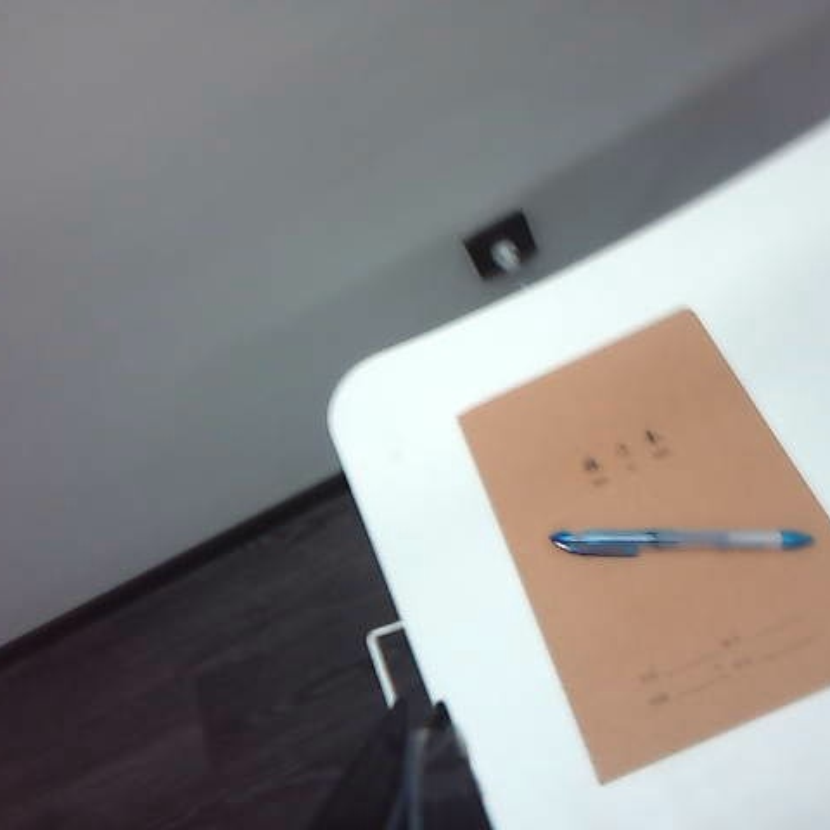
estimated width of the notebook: 176 millimetres
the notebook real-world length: 249 millimetres
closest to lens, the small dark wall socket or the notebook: the notebook
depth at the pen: 461 millimetres
